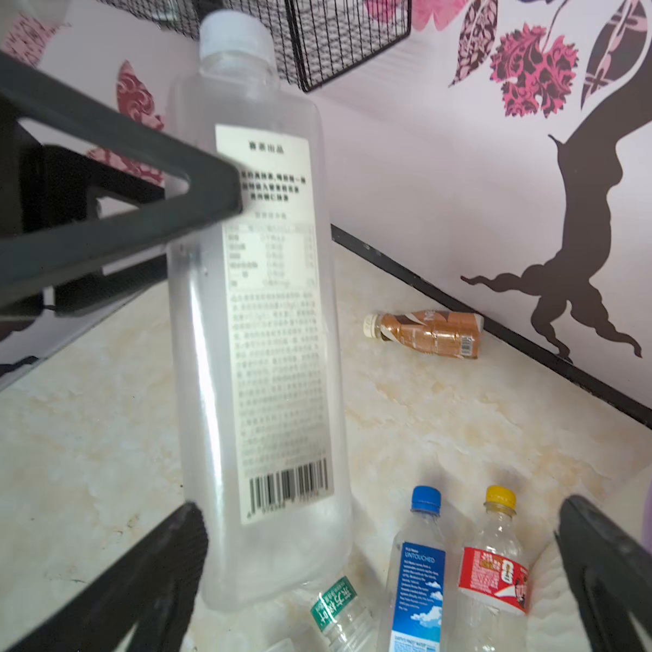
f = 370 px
Operator: After flipping this image so left swaps with right, is the brown-orange plastic bottle @ column 433, row 331 on the right or left?
Robot: left
Operator: From the camera's view, is it false that the brown-orange plastic bottle @ column 433, row 331 is to the right of the gripper?
Robot: no
